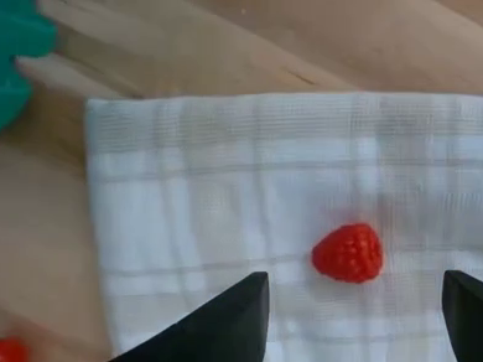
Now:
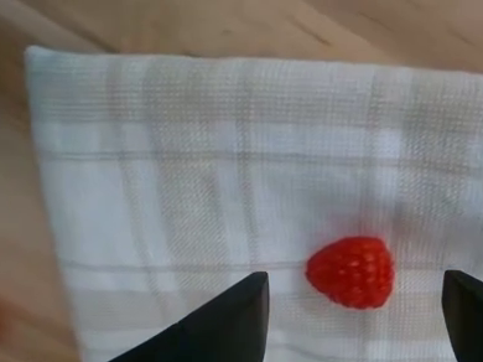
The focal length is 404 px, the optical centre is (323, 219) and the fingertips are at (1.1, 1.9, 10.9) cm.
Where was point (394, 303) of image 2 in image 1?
[387, 281]
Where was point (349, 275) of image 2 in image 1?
[347, 259]
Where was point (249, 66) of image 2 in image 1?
[260, 98]
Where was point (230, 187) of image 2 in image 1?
[248, 194]
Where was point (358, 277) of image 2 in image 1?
[354, 259]
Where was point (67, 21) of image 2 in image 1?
[113, 83]
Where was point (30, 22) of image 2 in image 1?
[84, 86]
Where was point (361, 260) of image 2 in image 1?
[355, 245]
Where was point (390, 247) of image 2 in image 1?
[377, 231]
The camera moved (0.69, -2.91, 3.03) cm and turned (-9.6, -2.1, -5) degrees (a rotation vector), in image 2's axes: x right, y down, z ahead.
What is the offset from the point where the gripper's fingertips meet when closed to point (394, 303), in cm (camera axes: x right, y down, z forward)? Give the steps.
Same point in image 1: (387, 281)
Lens distortion: small
Corrected for the turn = (387, 281) rotated by (9.6, 2.1, 5) degrees = (399, 219)
Disparity in y = 219 - 303 = -84 px
Pixels from centre = 219 - 219 = 0 px
Depth = (focal length * move down - pixels from centre * move ahead) / disparity = (404 * (-2.91) - 0 * 3.03) / (-84) = (-1175.64 - 0) / (-84) = -1175.64 / (-84) = 14.0 cm
Right of the camera = (x - centre x) * depth / focal length = (394 - 323) * 14.0 / 404 = 2.5 cm
Down from the camera = (y - centre y) * depth / focal length = (303 - 219) * 14.0 / 404 = 2.9 cm
From the fingertips = (right, down, depth) - fingertips = (2.5, 2.9, 14.0) - (1.1, 1.9, 10.9) = (1.4, 1.0, 3.1) cm
Between the fingers? no
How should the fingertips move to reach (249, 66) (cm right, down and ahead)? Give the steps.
Same point in image 1: (260, 98)
Lens distortion: small
Corrected for the turn = (260, 98) rotated by (9.6, 2.1, 5) degrees = (286, 16)
Disparity in y = 16 - 66 = -50 px
Pixels from centre = 16 - 219 = -203 px
Depth = (focal length * move down - pixels from centre * move ahead) / disparity = (404 * (-2.91) - (-203) * 3.03) / (-50) = (-1175.64 - (-615.09)) / (-50) = -560.55 / (-50) = 11.2 cm
Right of the camera = (x - centre x) * depth / focal length = (249 - 323) * 11.2 / 404 = -2.1 cm
Down from the camera = (y - centre y) * depth / focal length = (66 - 219) * 11.2 / 404 = -4.2 cm
From the fingertips = (right, down, depth) - fingertips = (-2.1, -4.2, 11.2) - (1.1, 1.9, 10.9) = (-3.2, -6.1, 0.3) cm
Between the fingers? no
